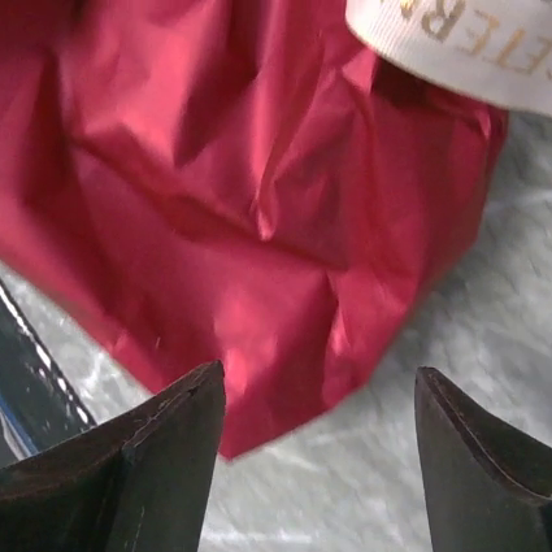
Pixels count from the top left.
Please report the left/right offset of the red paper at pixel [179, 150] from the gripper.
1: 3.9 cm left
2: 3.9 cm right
1
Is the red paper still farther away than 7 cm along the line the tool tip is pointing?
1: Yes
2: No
2
